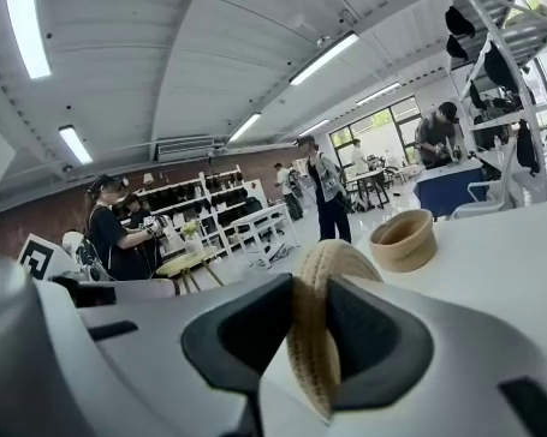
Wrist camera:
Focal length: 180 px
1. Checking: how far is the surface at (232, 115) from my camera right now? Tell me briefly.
Estimated at 11.8 ft.
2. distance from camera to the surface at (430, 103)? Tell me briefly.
Around 9.4 ft.
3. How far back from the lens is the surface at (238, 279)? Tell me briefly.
I'd estimate 8.9 ft.
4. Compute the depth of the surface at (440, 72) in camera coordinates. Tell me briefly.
The depth is 7.7 ft.
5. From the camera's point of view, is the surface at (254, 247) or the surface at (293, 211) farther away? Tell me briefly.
The surface at (293, 211).
